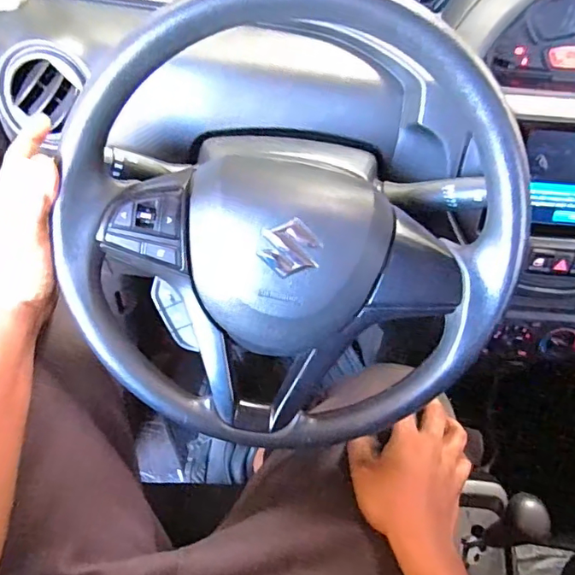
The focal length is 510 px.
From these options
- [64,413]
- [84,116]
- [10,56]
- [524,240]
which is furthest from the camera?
[10,56]

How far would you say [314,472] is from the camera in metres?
0.523

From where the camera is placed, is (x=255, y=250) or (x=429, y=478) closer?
(x=255, y=250)

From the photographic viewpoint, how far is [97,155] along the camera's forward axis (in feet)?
1.239

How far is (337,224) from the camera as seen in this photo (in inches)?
15.74

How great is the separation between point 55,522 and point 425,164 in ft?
1.549

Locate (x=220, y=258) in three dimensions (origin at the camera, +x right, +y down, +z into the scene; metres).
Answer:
(-0.054, -0.022, 0.400)

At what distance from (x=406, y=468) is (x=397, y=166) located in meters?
0.303

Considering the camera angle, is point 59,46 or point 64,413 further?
point 59,46

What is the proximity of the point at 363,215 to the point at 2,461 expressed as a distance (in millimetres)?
332

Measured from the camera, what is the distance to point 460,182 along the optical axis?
47.9cm

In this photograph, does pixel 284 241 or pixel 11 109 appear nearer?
pixel 284 241

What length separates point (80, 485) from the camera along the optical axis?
42.0 cm

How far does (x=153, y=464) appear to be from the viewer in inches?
39.61

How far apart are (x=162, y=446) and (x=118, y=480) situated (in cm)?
61.5

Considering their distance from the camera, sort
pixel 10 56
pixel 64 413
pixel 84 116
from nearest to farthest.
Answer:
pixel 84 116 → pixel 64 413 → pixel 10 56

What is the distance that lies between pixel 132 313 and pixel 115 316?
0.044 feet

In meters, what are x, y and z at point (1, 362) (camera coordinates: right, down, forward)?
(-0.221, 0.059, 0.378)

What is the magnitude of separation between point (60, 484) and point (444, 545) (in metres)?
0.342

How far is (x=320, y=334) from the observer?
0.423 metres

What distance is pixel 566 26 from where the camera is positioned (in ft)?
1.854

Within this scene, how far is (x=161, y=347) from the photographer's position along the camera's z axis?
43.0 centimetres

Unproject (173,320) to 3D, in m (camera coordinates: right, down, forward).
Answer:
(-0.099, 0.030, 0.430)
